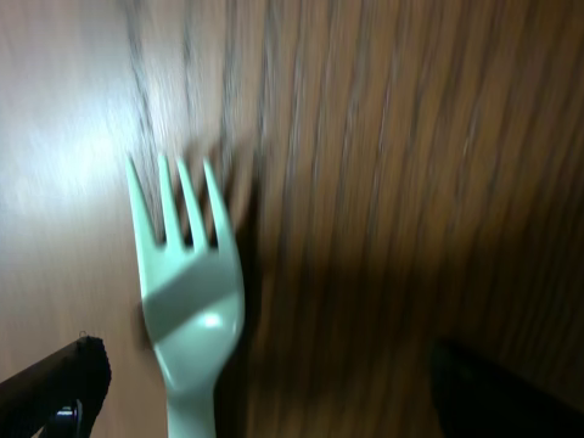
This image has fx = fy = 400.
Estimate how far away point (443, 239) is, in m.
0.086
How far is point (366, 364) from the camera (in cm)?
9.9
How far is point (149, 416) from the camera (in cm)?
11.5
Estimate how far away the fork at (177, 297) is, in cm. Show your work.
Real span ≈ 2.6 cm
Edge pixels: (142, 301), (243, 290)
Apparent span = √((243 - 142)² + (301 - 290)²) = 102 px
Distance = focal length · real span / apparent span = 400 · 2.6 / 102 = 10.2 cm
